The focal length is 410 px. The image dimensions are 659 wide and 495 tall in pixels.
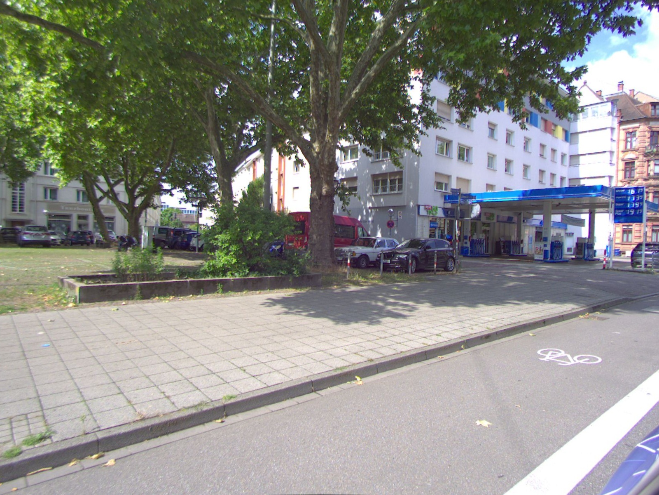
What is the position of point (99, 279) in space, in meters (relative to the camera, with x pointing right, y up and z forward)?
(-5.21, -0.68, 9.19)

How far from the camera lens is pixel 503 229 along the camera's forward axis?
40543 millimetres

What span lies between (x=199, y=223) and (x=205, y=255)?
2.90 feet

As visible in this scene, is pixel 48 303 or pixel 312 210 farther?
pixel 312 210

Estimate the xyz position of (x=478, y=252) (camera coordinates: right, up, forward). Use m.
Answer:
(12.92, -0.41, 35.65)

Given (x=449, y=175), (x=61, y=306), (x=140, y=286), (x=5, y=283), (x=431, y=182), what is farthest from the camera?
(x=449, y=175)

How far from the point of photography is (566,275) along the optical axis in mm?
17677

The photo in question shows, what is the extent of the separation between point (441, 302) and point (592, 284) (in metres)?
8.92

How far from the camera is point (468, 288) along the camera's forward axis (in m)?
12.0

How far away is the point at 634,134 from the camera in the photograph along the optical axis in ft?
159

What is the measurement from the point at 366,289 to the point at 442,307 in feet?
7.65

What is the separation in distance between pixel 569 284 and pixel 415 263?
538 cm

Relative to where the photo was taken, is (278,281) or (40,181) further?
(40,181)

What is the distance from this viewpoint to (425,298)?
9.66 meters

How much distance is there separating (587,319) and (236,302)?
746 centimetres

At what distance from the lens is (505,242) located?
129 feet

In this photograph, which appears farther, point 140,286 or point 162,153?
point 162,153

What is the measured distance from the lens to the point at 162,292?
820cm

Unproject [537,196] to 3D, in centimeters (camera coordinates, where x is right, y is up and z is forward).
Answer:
(1414, 331, 2805)

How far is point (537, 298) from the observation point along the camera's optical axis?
10863mm

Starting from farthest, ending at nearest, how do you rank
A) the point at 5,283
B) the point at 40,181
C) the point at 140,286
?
the point at 40,181
the point at 5,283
the point at 140,286

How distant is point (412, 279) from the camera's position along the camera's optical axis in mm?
13365

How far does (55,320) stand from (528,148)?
154ft
